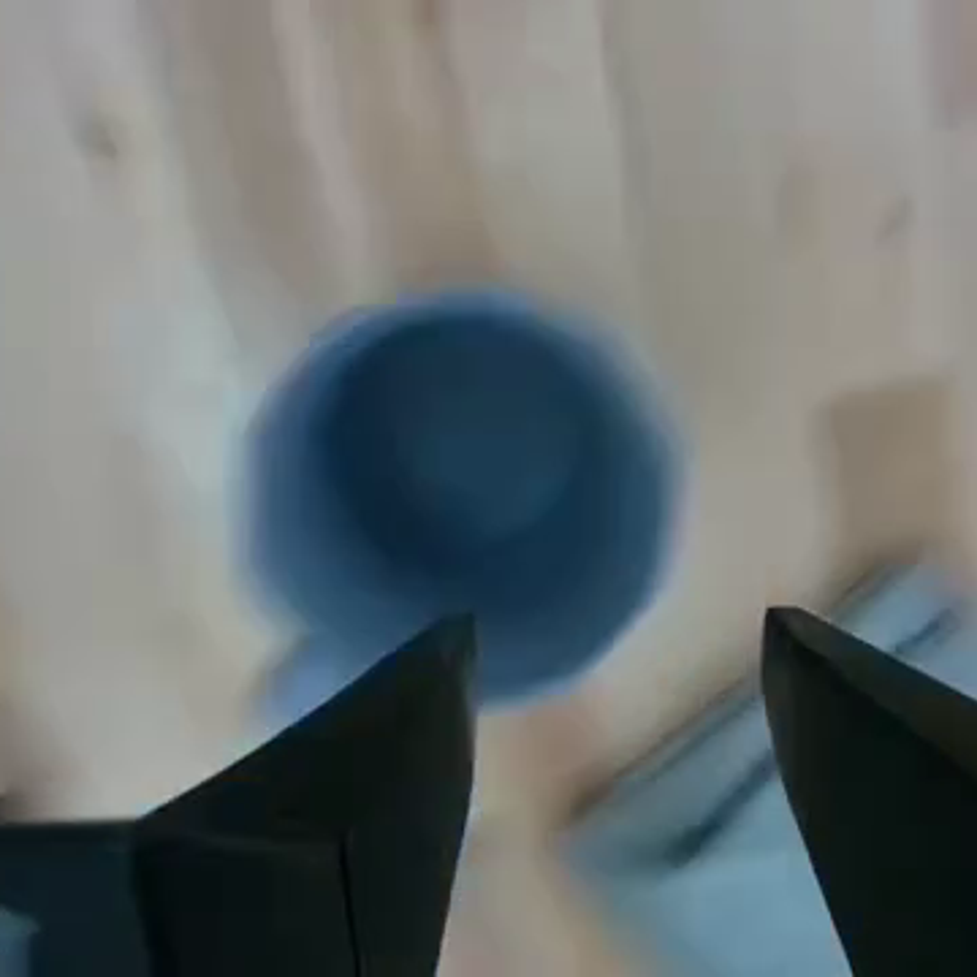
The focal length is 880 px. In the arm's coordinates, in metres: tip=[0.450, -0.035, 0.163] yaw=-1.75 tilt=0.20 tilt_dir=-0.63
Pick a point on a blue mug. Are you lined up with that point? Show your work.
Blue mug: at (462, 460)
Going straight down, the gripper lands at: (527, 482)
Gap right in the image ≈ -0.019 m
Gap up in the image ≈ 0.007 m
Image right, in the arm's axes = (cos(yaw), sin(yaw)) = (cos(-1.75), sin(-1.75)) = (-0.178, -0.984)
Image up, in the arm's axes = (-sin(yaw), cos(yaw)) = (0.984, -0.178)
Move = gap right × image right + gap up × image up = -0.019 × (-0.178, -0.984) + 0.007 × (0.984, -0.178) = (0.010, 0.017) m
Goal = tip + move = (0.450, -0.035) + (0.010, 0.017) = (0.460, -0.018) m
Length of the move = √(0.010² + 0.017²) = 0.01972 m
Lined up (within 0.02 m)? 0.01972 < 0.02, so yes
